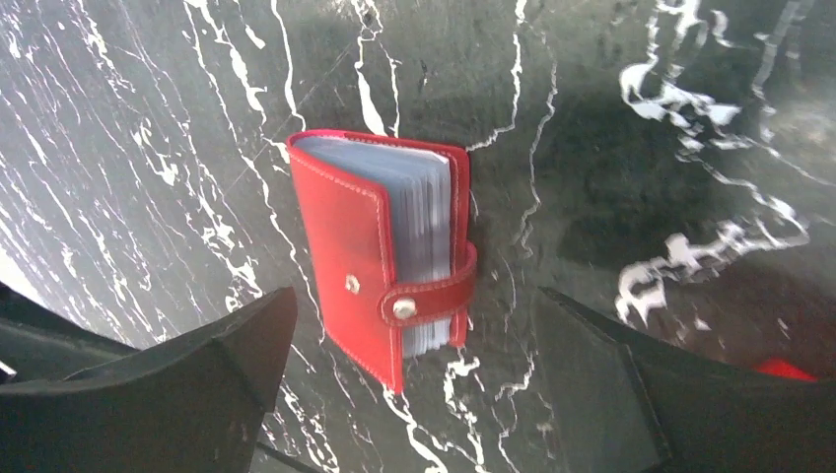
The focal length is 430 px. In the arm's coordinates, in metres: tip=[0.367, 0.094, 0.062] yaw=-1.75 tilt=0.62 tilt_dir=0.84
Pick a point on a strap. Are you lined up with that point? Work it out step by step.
Strap: pixel (416, 304)
Spot straight below the gripper: (425, 262)
Error right in the picture ~ 0.003 m
Error up in the picture ~ -0.012 m
Picture right, in the arm's axes = (cos(yaw), sin(yaw)) = (cos(-1.75), sin(-1.75)) = (-0.178, -0.984)
Picture up, in the arm's axes = (-sin(yaw), cos(yaw)) = (0.984, -0.178)
Move = error right * picture right + error up * picture up = 0.003 * (-0.178, -0.984) + (-0.012) * (0.984, -0.178) = (-0.012, -0.001) m
New position = tip + move = (0.367, 0.094) + (-0.012, -0.001) = (0.355, 0.093) m
Distance to move = sqrt((-0.012)**2 + (-0.001)**2) = 0.012 m
Lined up (within 0.02 m)? 0.012 < 0.02, so yes
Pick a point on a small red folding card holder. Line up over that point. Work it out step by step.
Small red folding card holder: pixel (370, 304)
Spot straight below the gripper: (425, 262)
Error right in the picture ~ -0.019 m
Error up in the picture ~ -0.021 m
Picture right, in the arm's axes = (cos(yaw), sin(yaw)) = (cos(-1.75), sin(-1.75)) = (-0.178, -0.984)
Picture up, in the arm's axes = (-sin(yaw), cos(yaw)) = (0.984, -0.178)
Move = error right * picture right + error up * picture up = -0.019 * (-0.178, -0.984) + (-0.021) * (0.984, -0.178) = (-0.017, 0.022) m
New position = tip + move = (0.367, 0.094) + (-0.017, 0.022) = (0.350, 0.116) m
Distance to move = sqrt((-0.017)**2 + 0.022**2) = 0.028 m
Lined up already (within 0.02 m)? 0.028 >= 0.02, so no
